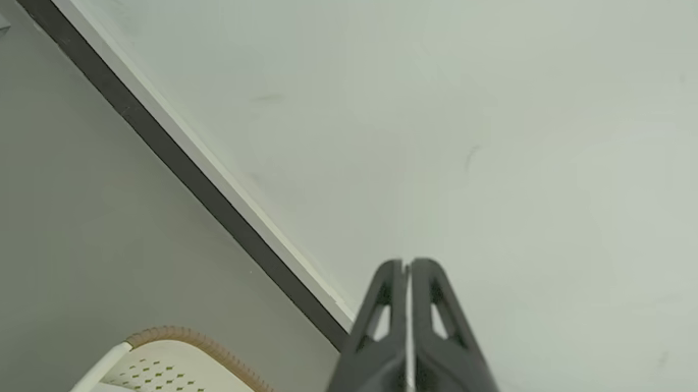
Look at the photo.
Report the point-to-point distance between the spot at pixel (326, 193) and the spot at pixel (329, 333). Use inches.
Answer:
9.9 in
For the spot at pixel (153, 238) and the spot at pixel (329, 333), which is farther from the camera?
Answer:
the spot at pixel (329, 333)
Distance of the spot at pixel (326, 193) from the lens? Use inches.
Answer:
27.4 in
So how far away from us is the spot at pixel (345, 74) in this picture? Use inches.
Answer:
24.2 in
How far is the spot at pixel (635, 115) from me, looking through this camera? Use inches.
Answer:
21.4 in
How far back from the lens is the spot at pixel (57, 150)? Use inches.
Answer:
24.2 in
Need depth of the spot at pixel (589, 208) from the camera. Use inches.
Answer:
23.7 in
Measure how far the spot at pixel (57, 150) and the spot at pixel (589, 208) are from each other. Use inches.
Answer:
25.6 in
